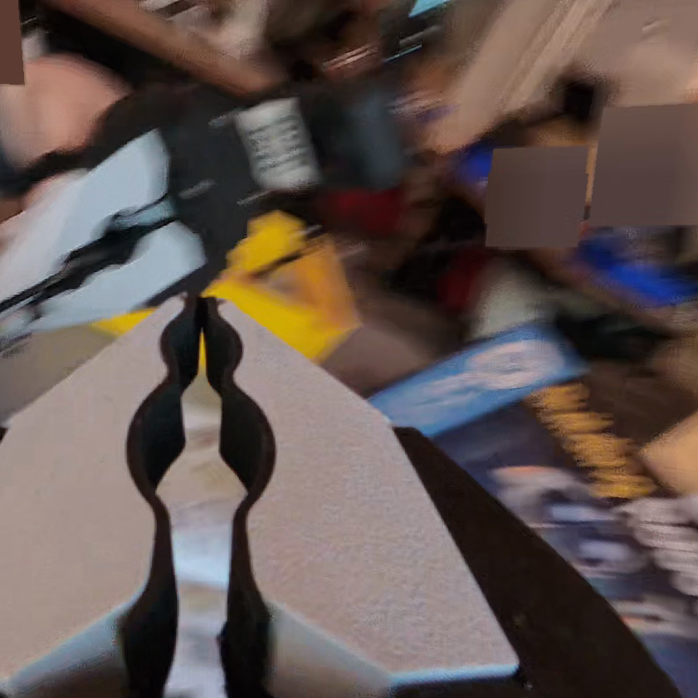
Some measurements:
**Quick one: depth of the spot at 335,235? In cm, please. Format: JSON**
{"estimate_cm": 376.5}

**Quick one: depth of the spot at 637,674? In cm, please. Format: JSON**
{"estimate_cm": 7.1}

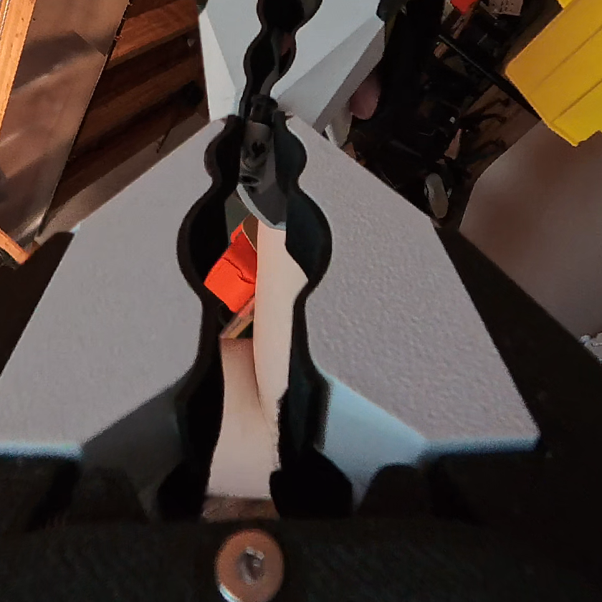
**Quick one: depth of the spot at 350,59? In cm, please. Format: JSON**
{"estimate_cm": 15.9}

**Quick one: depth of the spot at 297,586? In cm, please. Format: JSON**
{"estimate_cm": 5.7}

